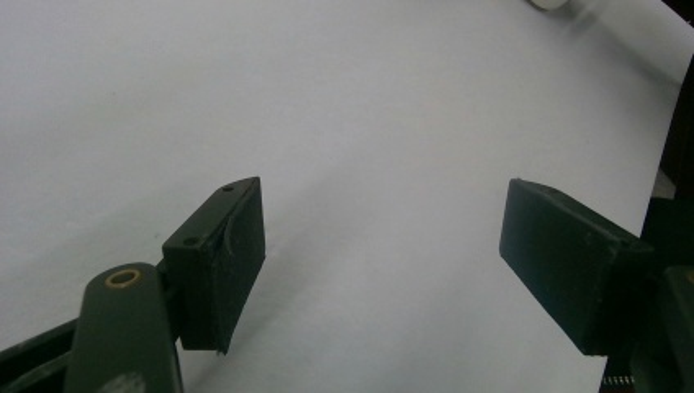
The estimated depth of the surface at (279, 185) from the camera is 15.7 centimetres.
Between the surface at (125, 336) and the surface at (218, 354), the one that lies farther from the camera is the surface at (218, 354).
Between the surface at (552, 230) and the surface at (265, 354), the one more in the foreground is the surface at (552, 230).
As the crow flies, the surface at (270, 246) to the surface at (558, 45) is 30.3 centimetres.
